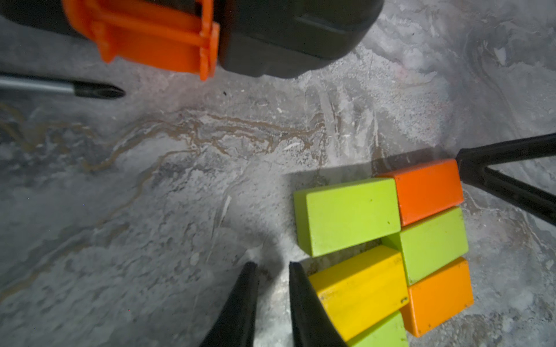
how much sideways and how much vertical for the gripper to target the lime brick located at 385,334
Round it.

right: 6 cm / down: 4 cm

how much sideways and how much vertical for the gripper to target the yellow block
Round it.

right: 5 cm / down: 1 cm

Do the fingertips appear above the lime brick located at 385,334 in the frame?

yes

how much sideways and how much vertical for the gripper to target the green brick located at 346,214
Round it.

right: 4 cm / up: 2 cm

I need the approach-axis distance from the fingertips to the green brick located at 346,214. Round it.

2 cm

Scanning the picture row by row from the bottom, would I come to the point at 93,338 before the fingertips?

yes

